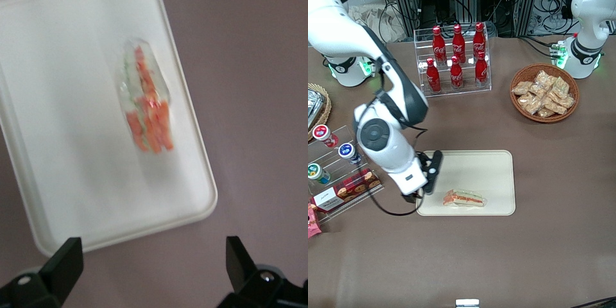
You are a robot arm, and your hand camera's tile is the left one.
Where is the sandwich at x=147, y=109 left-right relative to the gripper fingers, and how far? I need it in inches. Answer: 1.0 inches to the left
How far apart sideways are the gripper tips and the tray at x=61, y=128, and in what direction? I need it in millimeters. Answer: 151 millimeters to the left
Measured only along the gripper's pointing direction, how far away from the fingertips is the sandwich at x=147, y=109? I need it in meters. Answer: 0.189 meters
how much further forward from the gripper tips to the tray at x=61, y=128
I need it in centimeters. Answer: 20.9 centimeters
